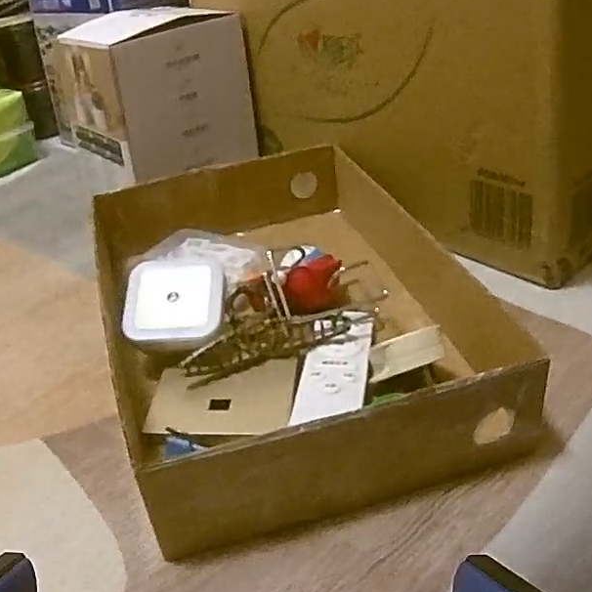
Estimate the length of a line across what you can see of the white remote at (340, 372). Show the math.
True span ≈ 4.0 cm
Opposite edges: (301, 367), (367, 376)
Span in the image = √((367 - 301)² + (376 - 367)²) = 67 px
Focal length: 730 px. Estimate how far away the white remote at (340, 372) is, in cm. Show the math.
Depth = focal length · true span / span in the image = 730 · 4.0 / 67 = 43.6 cm
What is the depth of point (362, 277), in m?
0.536
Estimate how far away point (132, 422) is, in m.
0.385
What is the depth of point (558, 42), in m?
0.388
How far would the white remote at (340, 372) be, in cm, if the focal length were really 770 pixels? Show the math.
Depth = focal length · true span / span in the image = 770 · 4.0 / 67 = 46.0 cm
